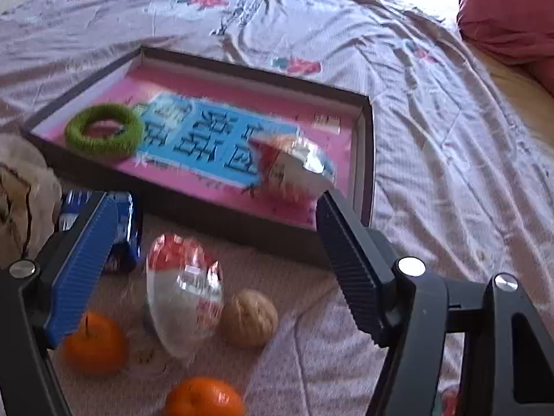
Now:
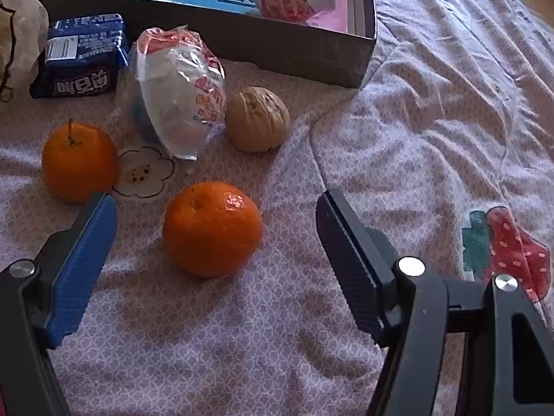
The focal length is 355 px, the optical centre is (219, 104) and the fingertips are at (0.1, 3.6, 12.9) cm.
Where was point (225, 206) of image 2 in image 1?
[215, 403]
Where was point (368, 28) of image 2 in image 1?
[366, 202]
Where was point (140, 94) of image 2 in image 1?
[149, 311]
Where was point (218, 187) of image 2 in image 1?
[211, 387]
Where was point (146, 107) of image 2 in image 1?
[153, 320]
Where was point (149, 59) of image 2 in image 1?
[157, 278]
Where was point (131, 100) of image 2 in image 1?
[139, 301]
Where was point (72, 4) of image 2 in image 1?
[84, 168]
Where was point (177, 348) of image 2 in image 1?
out of view
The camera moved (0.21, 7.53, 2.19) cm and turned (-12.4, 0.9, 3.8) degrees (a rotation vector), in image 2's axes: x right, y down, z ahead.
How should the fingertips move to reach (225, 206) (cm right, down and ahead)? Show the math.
Same point in image 1: (215, 403)
Lens distortion: too large to triangulate
Depth by eye: about 13.1 cm
Right of the camera = (x - centre x) * depth / focal length = (225 - 219) * 13.1 / 355 = 0.2 cm
Down from the camera = (y - centre y) * depth / focal length = (206 - 104) * 13.1 / 355 = 3.8 cm
Offset = (right, down, depth) - fingertips = (0.2, 3.8, 13.1) - (0.1, 3.6, 12.9) = (0.1, 0.2, 0.2) cm
Between the fingers? yes
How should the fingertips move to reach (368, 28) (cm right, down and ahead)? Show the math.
Same point in image 1: (366, 202)
Lens distortion: too large to triangulate
Depth by eye: about 23.4 cm
Right of the camera: about 10.7 cm
Down from the camera: about -5.4 cm
Offset = (right, down, depth) - fingertips = (10.7, -5.4, 23.4) - (0.1, 3.6, 12.9) = (10.6, -9.0, 10.5) cm
Between the fingers? no
